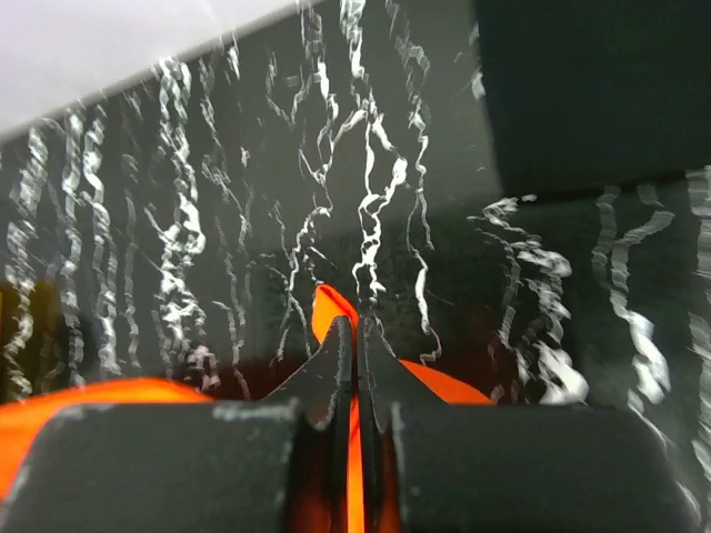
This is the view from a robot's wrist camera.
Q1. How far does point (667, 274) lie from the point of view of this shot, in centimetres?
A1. Looks like 27.4 centimetres.

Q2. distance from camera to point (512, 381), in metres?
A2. The depth is 0.306 metres.

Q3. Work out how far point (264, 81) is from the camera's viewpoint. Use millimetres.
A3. 414 millimetres.

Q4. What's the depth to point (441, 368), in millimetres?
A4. I'd estimate 327 millimetres.

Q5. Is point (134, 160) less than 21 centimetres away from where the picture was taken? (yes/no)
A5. no

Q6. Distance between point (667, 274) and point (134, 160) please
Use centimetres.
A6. Somewhere around 50.5 centimetres.

